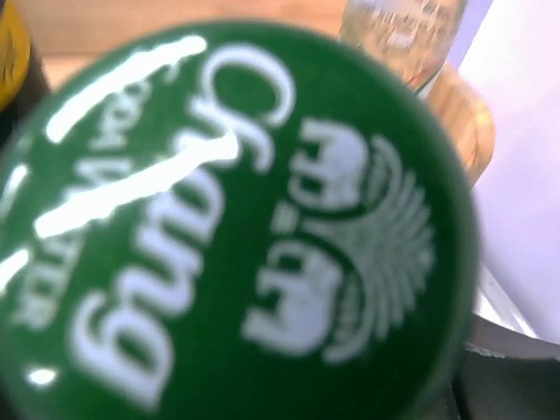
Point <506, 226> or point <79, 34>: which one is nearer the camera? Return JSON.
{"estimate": "point <79, 34>"}
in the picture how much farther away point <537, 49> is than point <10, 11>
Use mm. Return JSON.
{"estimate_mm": 440}
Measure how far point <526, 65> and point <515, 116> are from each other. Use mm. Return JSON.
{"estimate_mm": 85}
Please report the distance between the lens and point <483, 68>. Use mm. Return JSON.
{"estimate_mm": 726}
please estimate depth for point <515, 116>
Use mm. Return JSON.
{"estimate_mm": 685}
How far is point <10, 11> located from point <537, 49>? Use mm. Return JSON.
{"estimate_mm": 712}
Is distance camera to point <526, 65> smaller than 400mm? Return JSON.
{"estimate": false}
